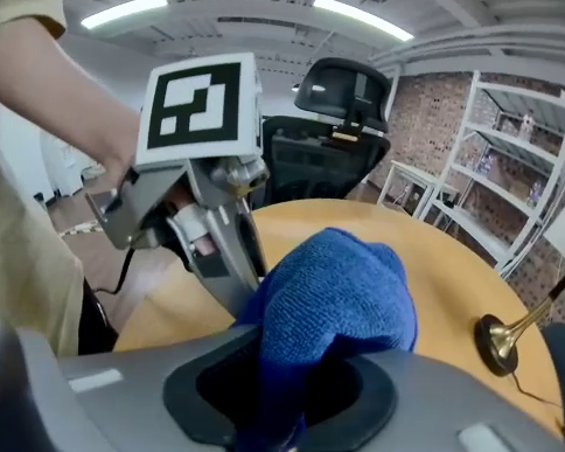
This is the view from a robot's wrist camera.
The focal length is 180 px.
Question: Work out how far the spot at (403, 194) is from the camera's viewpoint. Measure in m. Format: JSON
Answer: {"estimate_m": 2.530}

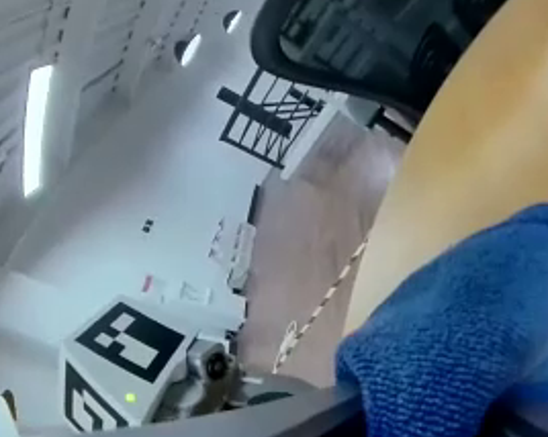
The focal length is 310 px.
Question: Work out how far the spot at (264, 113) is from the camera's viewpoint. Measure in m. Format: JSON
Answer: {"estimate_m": 3.984}

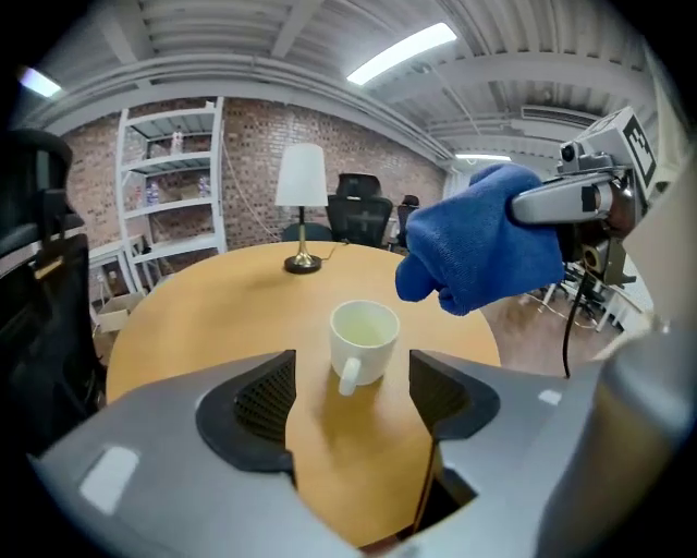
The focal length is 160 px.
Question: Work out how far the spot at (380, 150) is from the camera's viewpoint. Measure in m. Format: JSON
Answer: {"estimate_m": 2.670}

